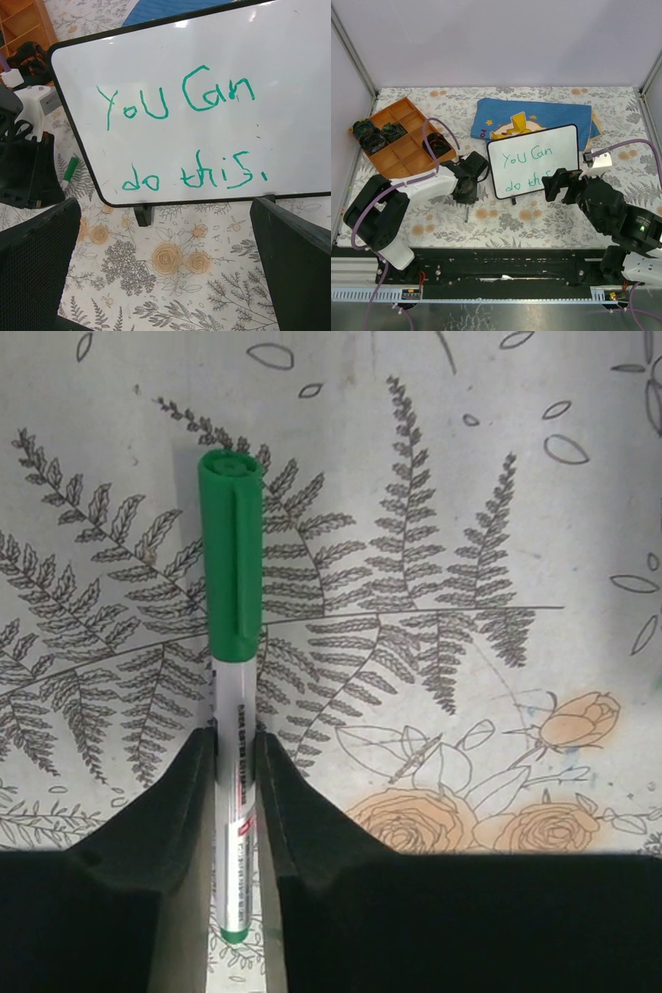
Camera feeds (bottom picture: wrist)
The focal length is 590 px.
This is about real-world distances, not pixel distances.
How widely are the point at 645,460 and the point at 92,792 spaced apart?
0.15m

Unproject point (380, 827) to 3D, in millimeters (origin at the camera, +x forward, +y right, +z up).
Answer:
(169, 13, -46)

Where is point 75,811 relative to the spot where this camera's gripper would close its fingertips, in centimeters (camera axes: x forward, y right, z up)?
(0.9, -4.8, -2.1)

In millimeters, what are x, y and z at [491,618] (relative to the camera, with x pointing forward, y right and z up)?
(139, 35, 10)

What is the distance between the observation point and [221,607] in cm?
12.5

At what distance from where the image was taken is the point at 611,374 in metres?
0.12

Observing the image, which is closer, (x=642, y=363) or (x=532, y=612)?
(x=642, y=363)

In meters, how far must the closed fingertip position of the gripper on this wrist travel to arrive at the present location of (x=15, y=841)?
0.08

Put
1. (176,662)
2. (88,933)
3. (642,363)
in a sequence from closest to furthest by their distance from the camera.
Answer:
(88,933) → (642,363) → (176,662)

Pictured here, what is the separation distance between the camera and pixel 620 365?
0.378ft

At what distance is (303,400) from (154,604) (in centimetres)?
5.2

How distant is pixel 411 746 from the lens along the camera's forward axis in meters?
0.16

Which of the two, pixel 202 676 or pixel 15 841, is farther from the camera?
pixel 15 841

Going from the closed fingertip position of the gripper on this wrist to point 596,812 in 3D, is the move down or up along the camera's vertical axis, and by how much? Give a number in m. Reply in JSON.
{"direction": "down", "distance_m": 0.021}

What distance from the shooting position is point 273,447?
0.376 ft

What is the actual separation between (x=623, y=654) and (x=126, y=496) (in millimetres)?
117

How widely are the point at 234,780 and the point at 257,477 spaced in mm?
74

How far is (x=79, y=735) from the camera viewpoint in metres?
0.14

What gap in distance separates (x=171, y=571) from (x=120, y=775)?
0.198ft

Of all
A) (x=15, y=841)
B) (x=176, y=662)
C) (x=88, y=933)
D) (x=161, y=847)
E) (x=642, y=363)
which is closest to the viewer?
(x=88, y=933)

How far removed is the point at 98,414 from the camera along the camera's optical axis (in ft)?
0.35

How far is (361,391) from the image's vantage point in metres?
0.11

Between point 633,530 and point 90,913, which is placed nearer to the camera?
point 90,913

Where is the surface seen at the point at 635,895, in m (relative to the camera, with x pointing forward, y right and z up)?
(0.035, 0.017, -0.013)

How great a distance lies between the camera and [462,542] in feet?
0.42

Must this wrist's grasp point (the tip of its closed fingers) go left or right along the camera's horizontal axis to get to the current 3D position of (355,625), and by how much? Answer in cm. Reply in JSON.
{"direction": "right", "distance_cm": 2.8}
